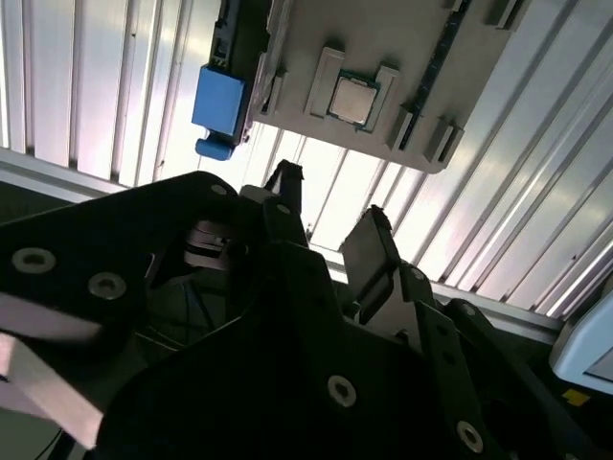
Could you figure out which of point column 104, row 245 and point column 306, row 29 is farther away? point column 306, row 29
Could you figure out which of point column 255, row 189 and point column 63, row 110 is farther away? point column 63, row 110
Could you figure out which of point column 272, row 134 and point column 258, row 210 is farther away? point column 272, row 134
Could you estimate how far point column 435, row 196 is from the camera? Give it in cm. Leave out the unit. 37.2
